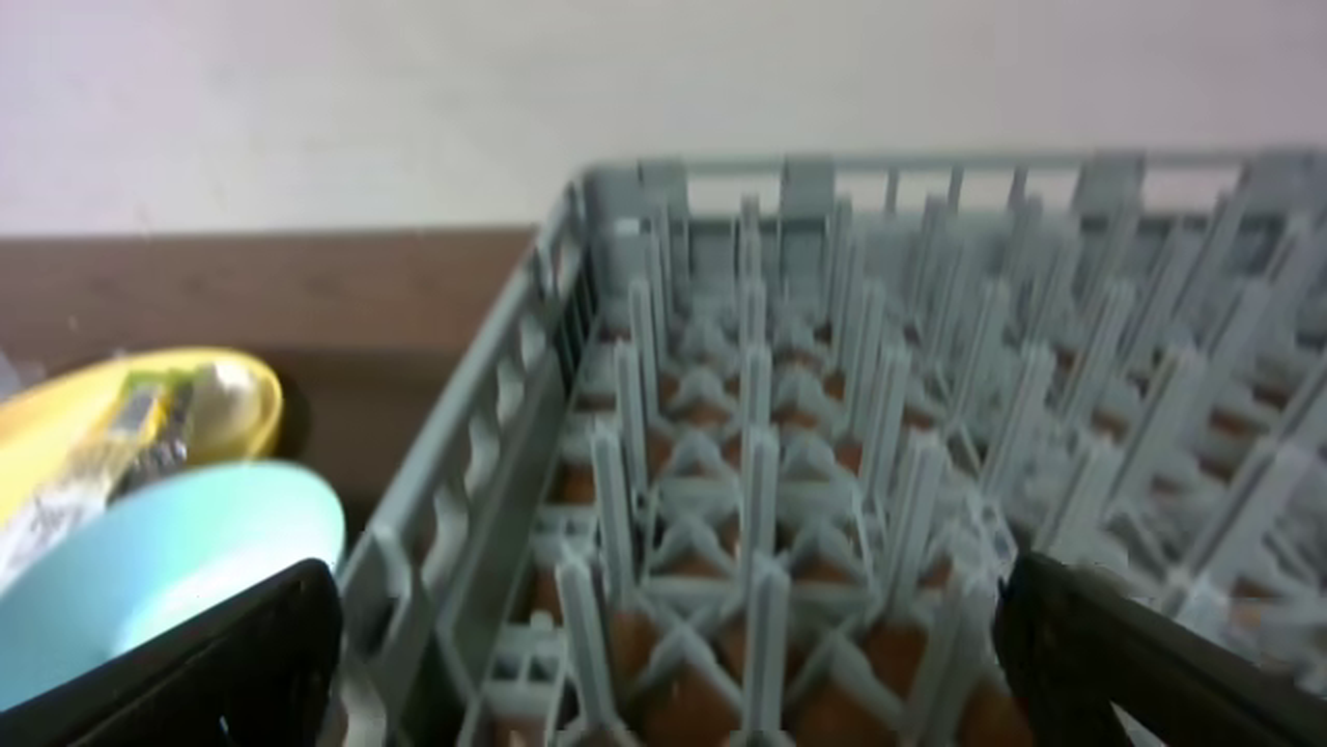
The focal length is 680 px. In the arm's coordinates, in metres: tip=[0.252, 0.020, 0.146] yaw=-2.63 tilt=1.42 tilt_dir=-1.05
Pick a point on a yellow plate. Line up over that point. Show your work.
Yellow plate: at (52, 413)
Going straight down, the gripper lands: below the image
Offset right in the image ≈ -0.356 m
Offset up in the image ≈ 0.244 m
Image right, in the arm's axes = (cos(yaw), sin(yaw)) = (cos(-2.63), sin(-2.63)) = (-0.872, -0.490)
Image up, in the arm's axes = (-sin(yaw), cos(yaw)) = (0.490, -0.872)
Move = offset right * image right + offset up * image up = -0.356 * (-0.872, -0.490) + 0.244 * (0.490, -0.872) = (0.430, -0.038) m
Goal = tip + move = (0.252, 0.020) + (0.430, -0.038) = (0.682, -0.018) m
Length of the move = sqrt(0.430^2 + (-0.038)^2) = 0.432 m
Lined up before moving (within 0.02 m)? 0.432 >= 0.02, so no
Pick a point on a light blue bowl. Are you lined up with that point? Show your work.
Light blue bowl: at (229, 521)
Going straight down, the gripper lands: below the image
Offset right in the image ≈ -0.191 m
Offset up in the image ≈ 0.142 m
Image right, in the arm's axes = (cos(yaw), sin(yaw)) = (cos(-2.63), sin(-2.63)) = (-0.872, -0.490)
Image up, in the arm's axes = (-sin(yaw), cos(yaw)) = (0.490, -0.872)
Move = offset right * image right + offset up * image up = -0.191 * (-0.872, -0.490) + 0.142 * (0.490, -0.872) = (0.236, -0.030) m
Goal = tip + move = (0.252, 0.020) + (0.236, -0.030) = (0.488, -0.010) m
Length of the move = sqrt(0.236^2 + (-0.030)^2) = 0.238 m
Lined up (within 0.02 m)? 0.238 >= 0.02, so no
